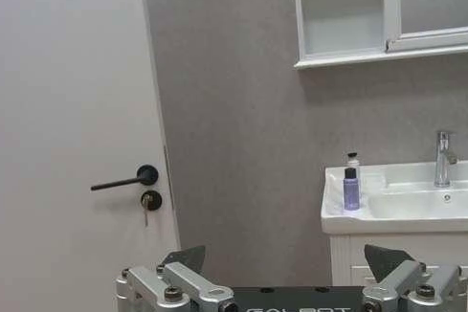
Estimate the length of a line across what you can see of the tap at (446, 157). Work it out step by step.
Real size ≈ 19.6 cm
Endpoints: (445, 187), (448, 131)
Size in pixels = √((448 - 445)² + (187 - 131)²) = 56 px
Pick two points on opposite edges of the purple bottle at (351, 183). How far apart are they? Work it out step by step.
Real size ≈ 12.8 cm
Endpoints: (351, 167), (351, 210)
Size in pixels = 210 - 167 = 43 px
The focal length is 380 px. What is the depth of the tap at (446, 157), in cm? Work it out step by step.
Depth = focal length × real size / size in pixels = 380 × 19.6 / 56 = 133.0 cm
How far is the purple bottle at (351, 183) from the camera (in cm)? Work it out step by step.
Depth = focal length × real size / size in pixels = 380 × 12.8 / 43 = 113.1 cm
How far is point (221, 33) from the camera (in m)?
1.387
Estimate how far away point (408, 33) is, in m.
1.190
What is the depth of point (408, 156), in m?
1.366
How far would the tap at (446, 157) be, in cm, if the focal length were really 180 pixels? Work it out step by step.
Depth = focal length × real size / size in pixels = 180 × 19.6 / 56 = 63.0 cm
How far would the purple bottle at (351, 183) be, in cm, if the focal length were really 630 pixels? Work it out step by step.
Depth = focal length × real size / size in pixels = 630 × 12.8 / 43 = 187.5 cm
